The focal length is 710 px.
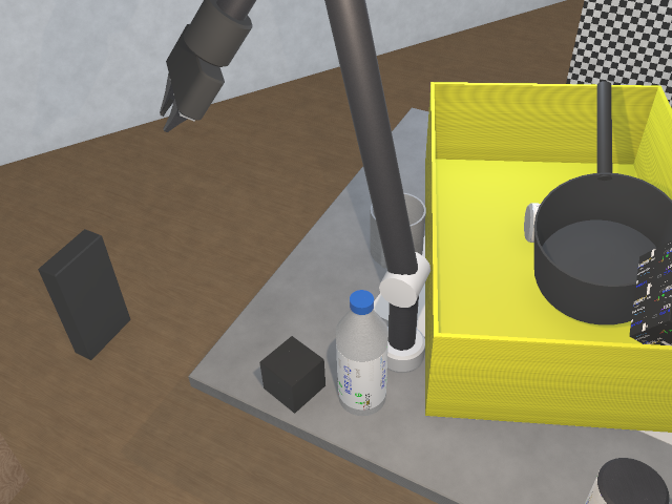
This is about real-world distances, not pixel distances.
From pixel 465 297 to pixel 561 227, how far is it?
0.198 metres

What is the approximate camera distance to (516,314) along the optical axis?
1101mm

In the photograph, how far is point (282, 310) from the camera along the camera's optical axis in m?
1.126

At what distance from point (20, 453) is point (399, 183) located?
164.7cm

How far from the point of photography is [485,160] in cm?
139.1

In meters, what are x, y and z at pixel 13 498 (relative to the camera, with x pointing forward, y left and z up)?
(1.886, 0.874, -0.667)

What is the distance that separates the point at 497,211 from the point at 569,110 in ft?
0.757

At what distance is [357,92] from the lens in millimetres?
756

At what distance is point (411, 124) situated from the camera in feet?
4.920

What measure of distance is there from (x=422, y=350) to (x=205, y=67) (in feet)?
1.614

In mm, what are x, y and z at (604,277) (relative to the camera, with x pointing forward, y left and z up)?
(1096, -412, -40)

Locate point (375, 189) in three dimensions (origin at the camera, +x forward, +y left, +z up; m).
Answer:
(0.835, -0.047, 0.074)

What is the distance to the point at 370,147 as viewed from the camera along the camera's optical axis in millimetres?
798

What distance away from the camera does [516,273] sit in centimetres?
116.5

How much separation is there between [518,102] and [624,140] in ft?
0.716

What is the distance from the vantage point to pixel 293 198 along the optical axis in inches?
109.86

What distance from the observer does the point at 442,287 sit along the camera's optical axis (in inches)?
45.16

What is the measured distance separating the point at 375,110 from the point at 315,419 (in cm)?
44.4
